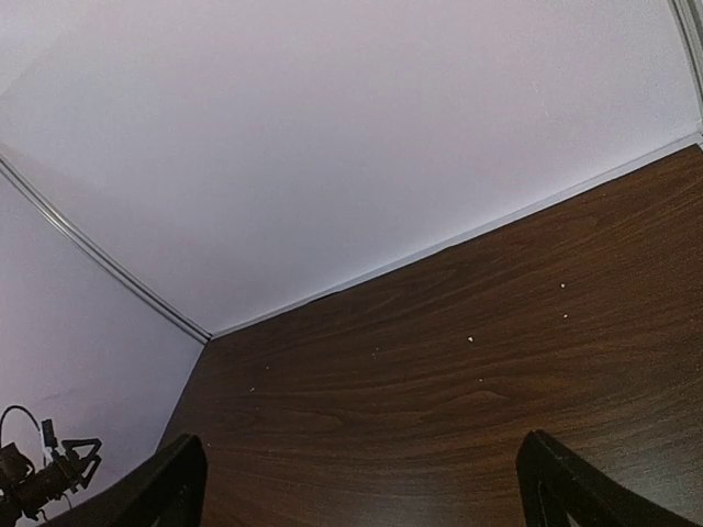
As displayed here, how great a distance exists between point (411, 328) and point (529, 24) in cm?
38.8

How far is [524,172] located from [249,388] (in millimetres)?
570

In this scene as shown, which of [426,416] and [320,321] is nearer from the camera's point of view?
[426,416]

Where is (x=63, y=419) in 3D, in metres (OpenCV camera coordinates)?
(-0.682, 0.369, 0.624)

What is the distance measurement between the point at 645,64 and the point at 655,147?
0.359ft

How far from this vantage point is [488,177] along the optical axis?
0.464 meters

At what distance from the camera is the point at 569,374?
10.90 inches

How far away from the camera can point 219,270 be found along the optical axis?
2.493ft

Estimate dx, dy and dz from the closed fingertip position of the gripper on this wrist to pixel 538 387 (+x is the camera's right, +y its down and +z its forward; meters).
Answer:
(0.159, 0.057, 0.199)

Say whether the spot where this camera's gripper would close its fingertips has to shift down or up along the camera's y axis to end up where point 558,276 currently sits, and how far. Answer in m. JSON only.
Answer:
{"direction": "up", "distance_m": 0.039}

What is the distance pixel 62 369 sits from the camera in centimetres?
66.8

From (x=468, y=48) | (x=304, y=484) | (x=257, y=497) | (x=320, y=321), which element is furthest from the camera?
(x=320, y=321)

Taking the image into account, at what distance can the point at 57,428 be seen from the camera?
60.4 centimetres

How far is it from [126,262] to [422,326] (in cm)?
79.4

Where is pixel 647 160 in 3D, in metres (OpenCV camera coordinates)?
(0.355, -0.123, 0.349)

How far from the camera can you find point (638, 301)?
267 mm

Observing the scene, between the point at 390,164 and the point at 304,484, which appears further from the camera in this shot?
the point at 390,164

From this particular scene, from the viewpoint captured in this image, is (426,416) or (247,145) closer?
(426,416)

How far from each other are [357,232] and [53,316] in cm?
77.0

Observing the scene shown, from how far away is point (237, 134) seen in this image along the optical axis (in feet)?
1.679

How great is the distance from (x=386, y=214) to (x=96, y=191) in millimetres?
641

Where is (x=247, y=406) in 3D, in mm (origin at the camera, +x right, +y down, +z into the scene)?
(-189, 252, 593)

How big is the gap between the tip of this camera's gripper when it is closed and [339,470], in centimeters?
33.6

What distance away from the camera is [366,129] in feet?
1.517

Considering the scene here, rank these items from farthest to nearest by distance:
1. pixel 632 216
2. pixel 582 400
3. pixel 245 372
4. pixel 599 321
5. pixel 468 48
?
pixel 245 372 → pixel 468 48 → pixel 632 216 → pixel 599 321 → pixel 582 400

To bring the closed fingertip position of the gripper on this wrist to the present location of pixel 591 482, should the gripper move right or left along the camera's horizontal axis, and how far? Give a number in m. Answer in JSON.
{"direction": "right", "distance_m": 0.049}

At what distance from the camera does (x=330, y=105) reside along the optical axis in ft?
1.477
